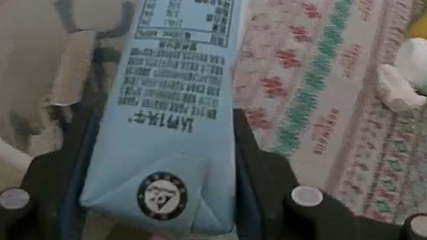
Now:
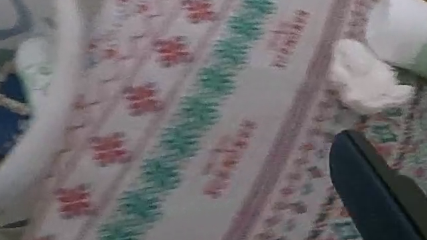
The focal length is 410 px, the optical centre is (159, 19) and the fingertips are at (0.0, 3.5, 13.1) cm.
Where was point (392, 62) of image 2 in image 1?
[412, 82]
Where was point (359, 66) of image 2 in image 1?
[395, 80]
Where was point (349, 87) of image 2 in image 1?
[390, 92]
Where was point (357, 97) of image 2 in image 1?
[396, 97]
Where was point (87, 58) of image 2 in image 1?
[238, 55]
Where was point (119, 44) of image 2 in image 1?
[255, 49]
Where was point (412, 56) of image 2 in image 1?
[425, 79]
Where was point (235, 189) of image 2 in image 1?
[330, 151]
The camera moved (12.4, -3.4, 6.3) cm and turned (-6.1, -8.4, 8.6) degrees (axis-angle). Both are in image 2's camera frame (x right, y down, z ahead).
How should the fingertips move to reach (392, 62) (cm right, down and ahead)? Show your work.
In image 1: (412, 82)
Lens distortion: too large to triangulate
Estimated depth ≈ 18.5 cm
Right of the camera ≈ 12.0 cm
Down from the camera ≈ 2.2 cm
Offset = (right, down, depth) - fingertips = (12.0, 2.2, 18.5) - (0.0, 3.5, 13.1) = (12.0, -1.3, 5.4) cm
Between the fingers? no
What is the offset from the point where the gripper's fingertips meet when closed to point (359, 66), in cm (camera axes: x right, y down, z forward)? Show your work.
In image 1: (395, 80)
Lens distortion: too large to triangulate
Estimated depth ≈ 18.1 cm
Right of the camera ≈ 9.7 cm
Down from the camera ≈ 2.3 cm
Offset = (right, down, depth) - fingertips = (9.7, 2.3, 18.1) - (0.0, 3.5, 13.1) = (9.7, -1.2, 5.0) cm
Between the fingers? no
